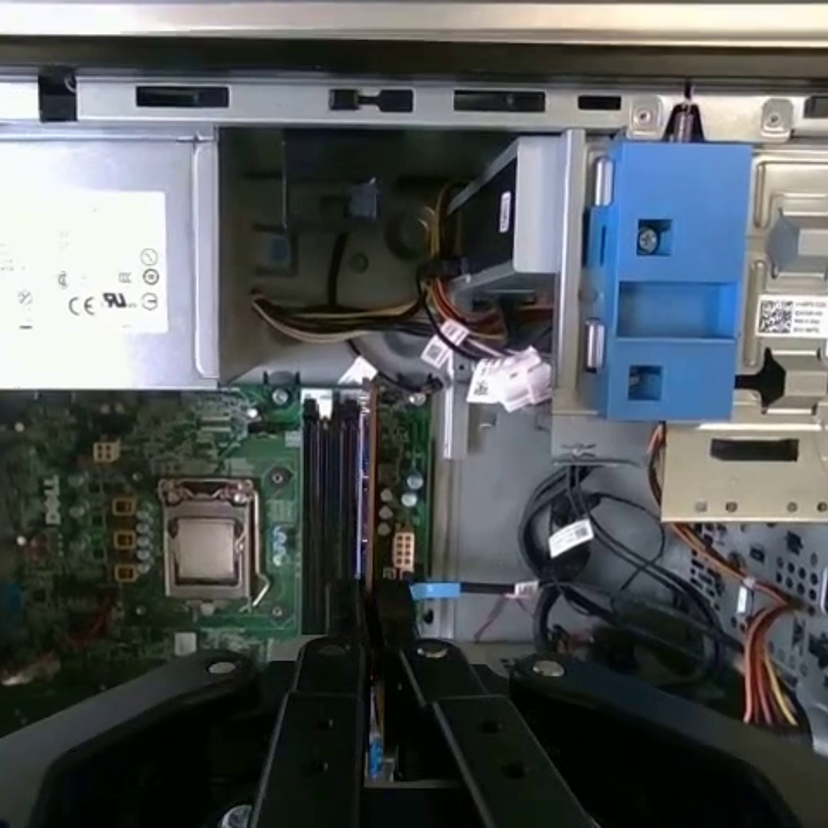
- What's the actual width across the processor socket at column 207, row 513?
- That'd be about 49 mm.
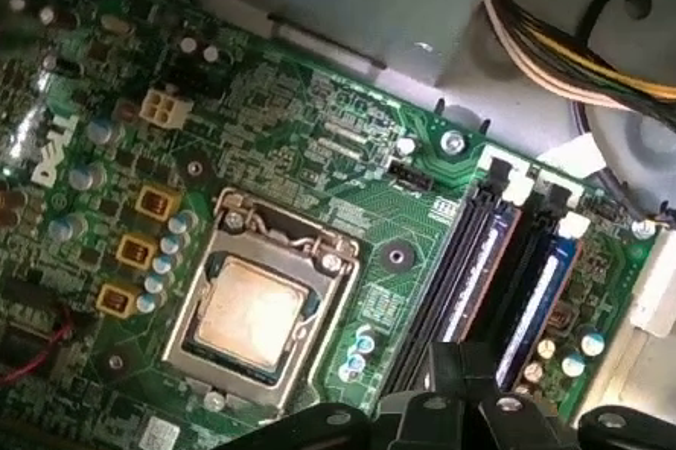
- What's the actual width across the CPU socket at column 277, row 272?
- That'd be about 50 mm.
